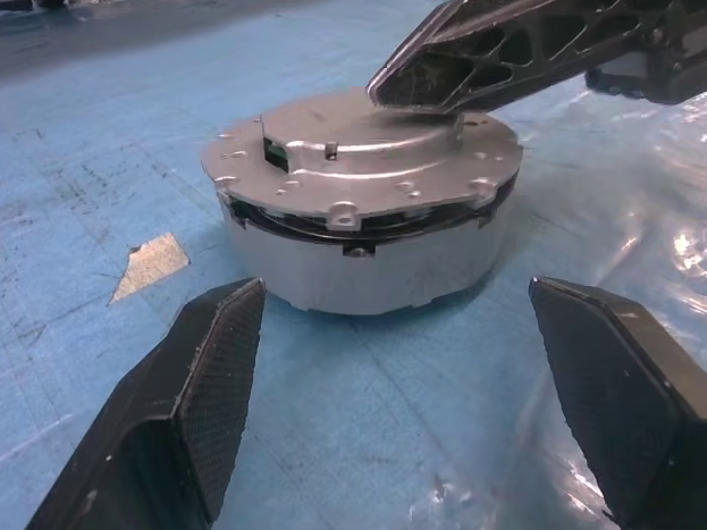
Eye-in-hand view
So how far is the shallow round silver motor housing at <373, 262> from point <414, 286> in metres? Just the number.
0.015

The shallow round silver motor housing at <373, 262> — depth in metres? Just the number.
0.110

Depth comparison between point <41, 377> and point <73, 154>: which is farther?
point <73, 154>

